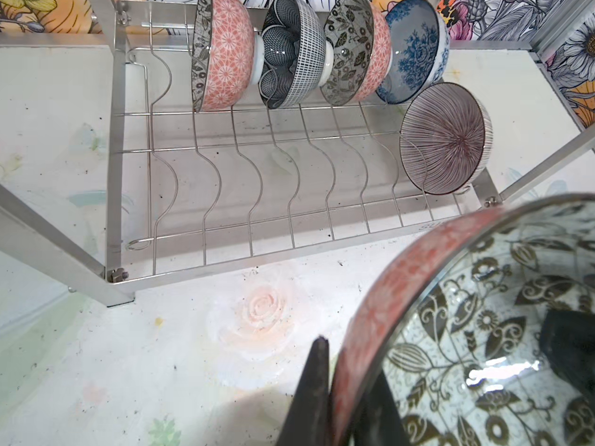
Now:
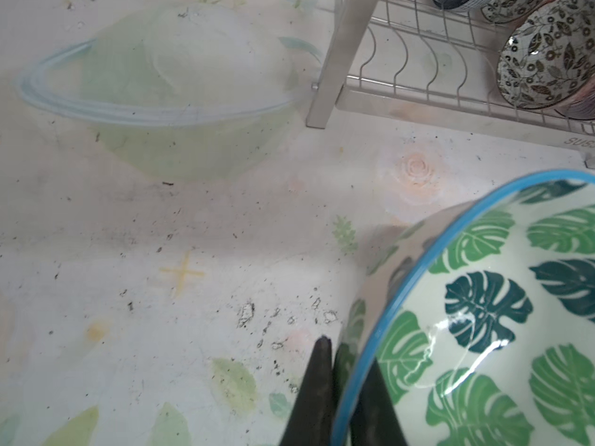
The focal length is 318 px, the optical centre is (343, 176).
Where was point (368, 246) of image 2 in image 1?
[200, 445]
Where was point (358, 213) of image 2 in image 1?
[185, 403]
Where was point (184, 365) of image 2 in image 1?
out of view
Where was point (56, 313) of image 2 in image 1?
out of view
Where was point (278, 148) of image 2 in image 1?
[67, 353]
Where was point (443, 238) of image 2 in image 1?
moved
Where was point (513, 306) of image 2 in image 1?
out of view
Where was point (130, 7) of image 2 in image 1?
out of view
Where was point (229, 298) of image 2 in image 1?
out of view
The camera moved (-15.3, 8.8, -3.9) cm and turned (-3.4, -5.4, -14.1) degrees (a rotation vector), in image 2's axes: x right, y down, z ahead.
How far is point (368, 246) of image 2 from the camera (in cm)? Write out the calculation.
Match in image 1: (200, 445)
Lens distortion: small, but non-square pixels can throw off triangulation
Depth by eye ≈ 30.5 cm
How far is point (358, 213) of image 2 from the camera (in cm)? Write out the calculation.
Match in image 1: (185, 403)
Lens distortion: small, but non-square pixels can throw off triangulation
Depth by eye ≈ 31.4 cm
